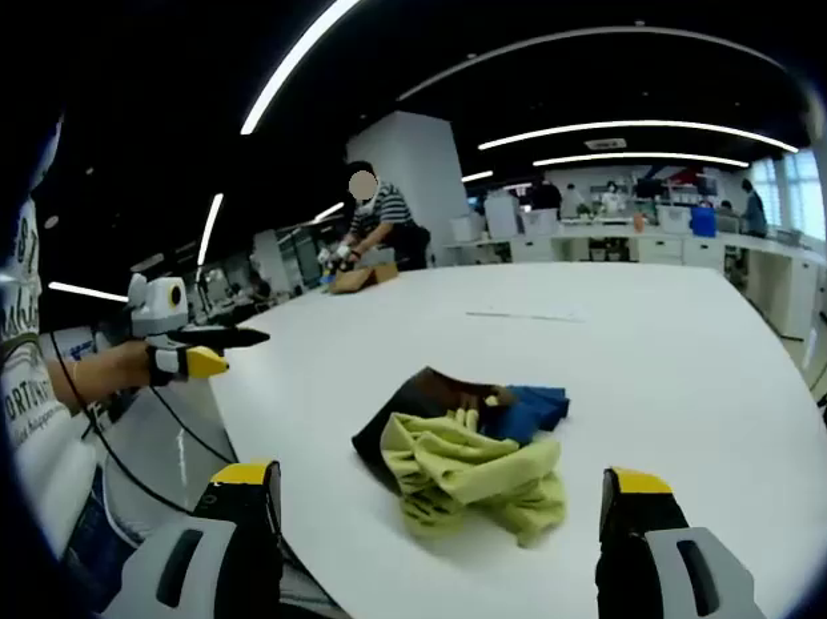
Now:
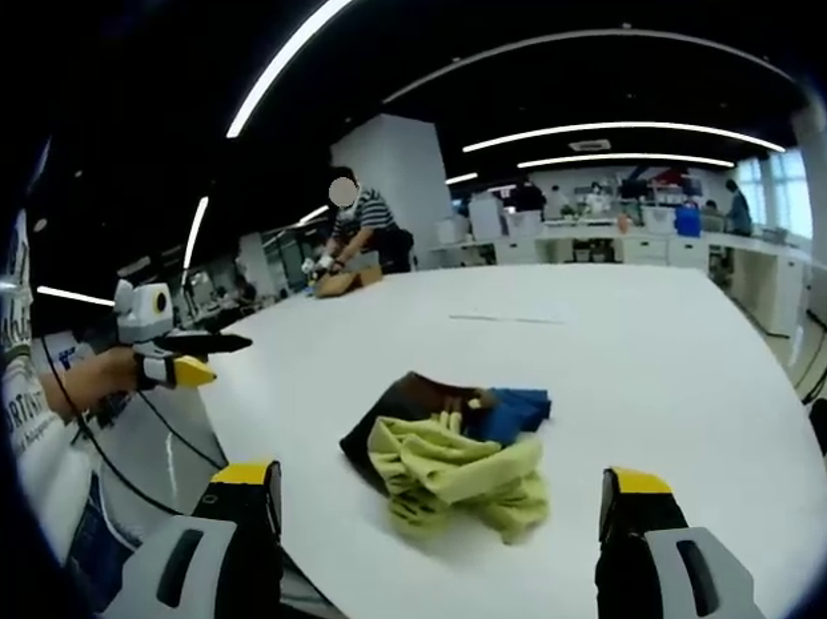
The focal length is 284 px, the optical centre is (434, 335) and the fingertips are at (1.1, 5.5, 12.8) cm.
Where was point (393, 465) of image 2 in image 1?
[407, 463]
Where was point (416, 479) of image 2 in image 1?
[430, 478]
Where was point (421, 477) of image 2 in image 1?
[435, 476]
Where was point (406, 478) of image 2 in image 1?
[420, 477]
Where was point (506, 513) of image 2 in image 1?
[523, 514]
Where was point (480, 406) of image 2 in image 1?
[497, 404]
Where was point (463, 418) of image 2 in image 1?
[480, 416]
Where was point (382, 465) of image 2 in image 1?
[396, 463]
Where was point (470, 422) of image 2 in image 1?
[487, 420]
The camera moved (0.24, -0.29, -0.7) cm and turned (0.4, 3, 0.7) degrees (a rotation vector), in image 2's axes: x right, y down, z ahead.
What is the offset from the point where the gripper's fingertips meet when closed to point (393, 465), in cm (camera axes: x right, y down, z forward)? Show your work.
In image 1: (407, 463)
Lens distortion: small
Corrected for the turn = (407, 463) rotated by (-0.4, -3, -0.7) degrees = (393, 467)
Parallax in y = 467 - 465 = 2 px, too small to triangulate
Estimated depth ≈ 20.3 cm
Right of the camera ≈ -3.2 cm
Down from the camera ≈ 10.1 cm
From the fingertips = (right, down, depth) - fingertips = (-3.2, 10.1, 20.3) - (1.1, 5.5, 12.8) = (-4.3, 4.6, 7.5) cm
Would the fingertips close on that exact spot? no
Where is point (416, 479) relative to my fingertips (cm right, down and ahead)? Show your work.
In image 1: (430, 478)
Lens distortion: small
Corrected for the turn = (430, 478) rotated by (-0.4, -3, -0.7) degrees = (417, 481)
Parallax in y = 481 - 479 = 2 px, too small to triangulate
Estimated depth ≈ 19.2 cm
Right of the camera ≈ -1.4 cm
Down from the camera ≈ 10.8 cm
From the fingertips = (right, down, depth) - fingertips = (-1.4, 10.8, 19.2) - (1.1, 5.5, 12.8) = (-2.5, 5.3, 6.4) cm
Would the fingertips close on that exact spot? no
